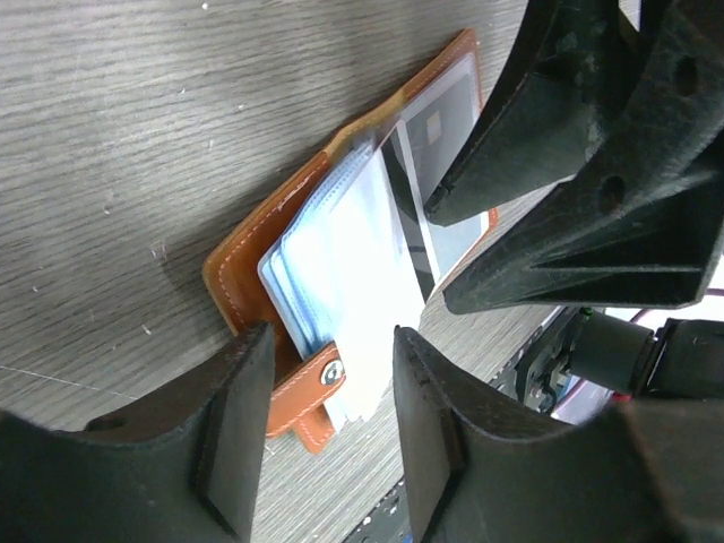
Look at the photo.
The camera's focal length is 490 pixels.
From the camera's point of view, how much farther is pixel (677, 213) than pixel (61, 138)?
about 1.5 inches
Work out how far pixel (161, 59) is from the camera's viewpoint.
about 4.5 inches
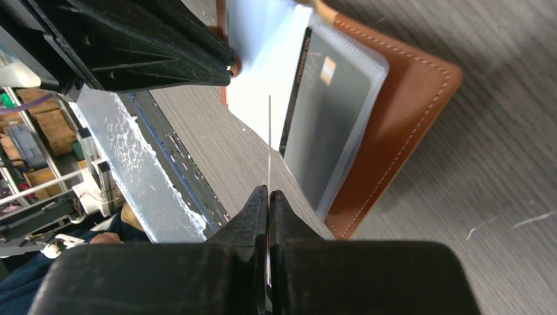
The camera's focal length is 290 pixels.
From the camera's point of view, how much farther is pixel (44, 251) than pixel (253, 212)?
about 31.2 inches
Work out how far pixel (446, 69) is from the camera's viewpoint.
about 3.7 inches
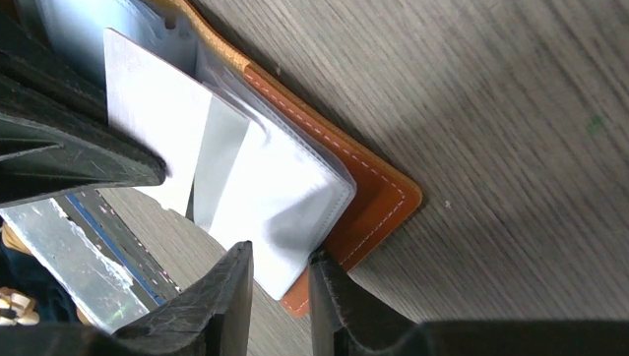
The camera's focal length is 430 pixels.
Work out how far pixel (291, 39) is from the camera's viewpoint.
about 4.2 inches
